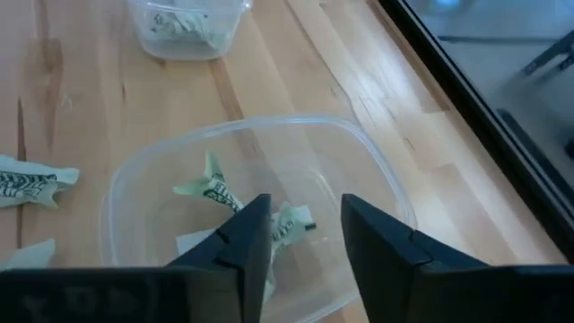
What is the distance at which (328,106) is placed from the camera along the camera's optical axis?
0.249 meters

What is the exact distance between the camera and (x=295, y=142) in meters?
0.219

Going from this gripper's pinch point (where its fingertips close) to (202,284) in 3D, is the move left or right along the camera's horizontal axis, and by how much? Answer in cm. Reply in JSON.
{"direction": "left", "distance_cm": 2.1}

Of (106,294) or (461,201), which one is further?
(461,201)

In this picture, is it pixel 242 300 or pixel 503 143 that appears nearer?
pixel 242 300

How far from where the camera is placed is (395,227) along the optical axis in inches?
3.11

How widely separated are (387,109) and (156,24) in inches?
7.92

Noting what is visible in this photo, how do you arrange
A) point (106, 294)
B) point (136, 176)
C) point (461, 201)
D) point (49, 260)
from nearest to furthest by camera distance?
point (106, 294) → point (49, 260) → point (136, 176) → point (461, 201)

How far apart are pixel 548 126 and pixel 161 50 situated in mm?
2484

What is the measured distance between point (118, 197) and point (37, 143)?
56 mm

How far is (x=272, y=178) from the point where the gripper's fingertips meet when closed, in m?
0.090

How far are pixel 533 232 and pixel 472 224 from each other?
65mm

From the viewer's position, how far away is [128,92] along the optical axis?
197 mm

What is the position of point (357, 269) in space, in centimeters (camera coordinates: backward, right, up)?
(-9.3, 2.3, -3.5)

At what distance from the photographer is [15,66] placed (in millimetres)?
182

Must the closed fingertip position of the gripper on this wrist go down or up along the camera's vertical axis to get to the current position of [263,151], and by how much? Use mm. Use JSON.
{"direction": "up", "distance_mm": 24}

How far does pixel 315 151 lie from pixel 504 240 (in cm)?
16.9

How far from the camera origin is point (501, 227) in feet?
0.782

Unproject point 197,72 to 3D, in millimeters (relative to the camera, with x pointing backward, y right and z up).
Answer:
(-224, -67, 67)

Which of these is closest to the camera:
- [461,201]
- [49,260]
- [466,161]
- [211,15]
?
[49,260]

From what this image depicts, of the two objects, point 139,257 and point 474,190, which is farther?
point 474,190

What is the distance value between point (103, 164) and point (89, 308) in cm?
15.7

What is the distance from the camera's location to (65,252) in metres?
0.142

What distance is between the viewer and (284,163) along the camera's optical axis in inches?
8.13

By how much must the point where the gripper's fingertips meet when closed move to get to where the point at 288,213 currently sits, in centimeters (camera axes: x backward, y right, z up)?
(-7.7, -0.9, -1.6)

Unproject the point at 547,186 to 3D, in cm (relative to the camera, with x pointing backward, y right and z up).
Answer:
(-25.6, 23.1, -2.3)

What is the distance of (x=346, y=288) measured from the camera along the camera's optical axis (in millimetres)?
175
